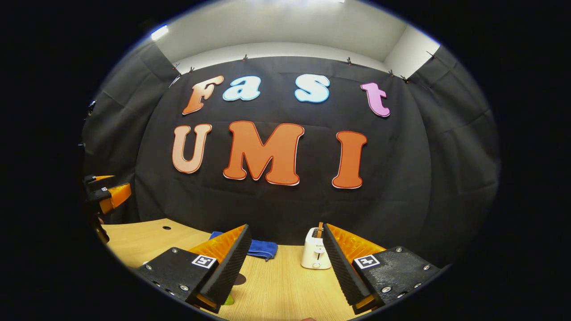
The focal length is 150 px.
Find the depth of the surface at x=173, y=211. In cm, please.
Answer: 59.2
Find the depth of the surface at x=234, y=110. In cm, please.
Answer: 63.4
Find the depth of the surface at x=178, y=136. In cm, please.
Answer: 61.1
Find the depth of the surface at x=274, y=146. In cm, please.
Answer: 60.0
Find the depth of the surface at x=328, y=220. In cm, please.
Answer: 57.1
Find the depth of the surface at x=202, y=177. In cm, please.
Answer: 60.9
